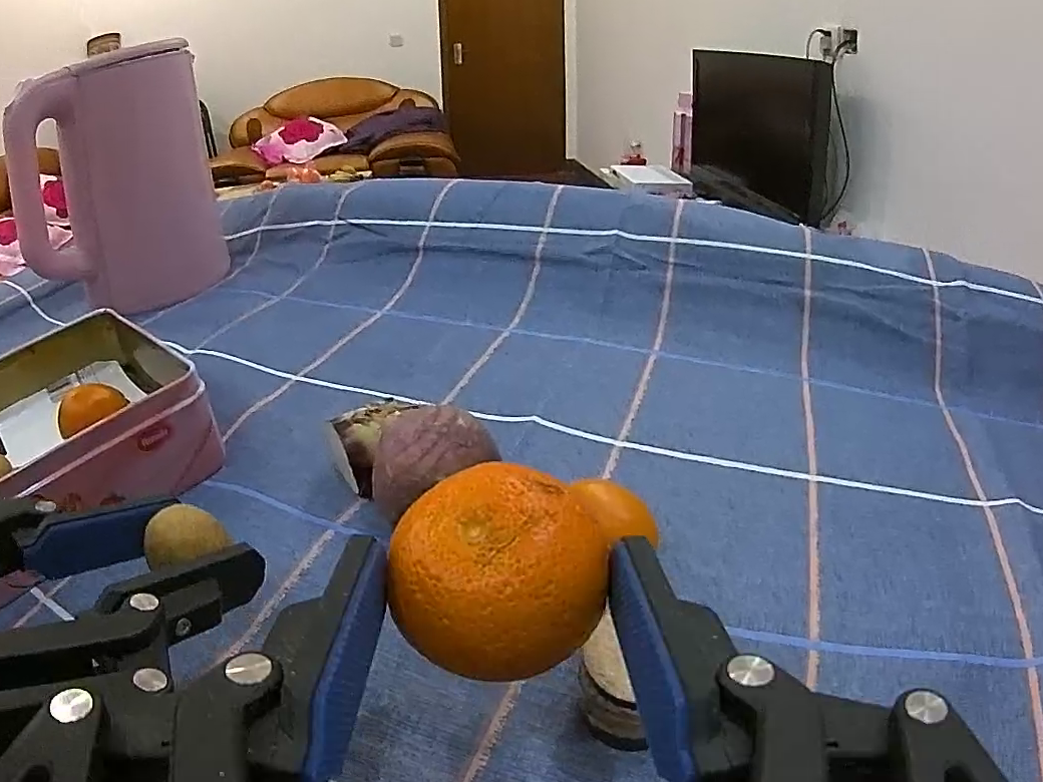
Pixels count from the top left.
1. Quick check: width of the big orange seen at (x=499, y=562)? Use centimetres. Return JSON.
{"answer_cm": 4.2}
2. Order the purple fruit and the pink kettle by distance to the camera: which is closest? Return JSON.
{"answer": "purple fruit"}
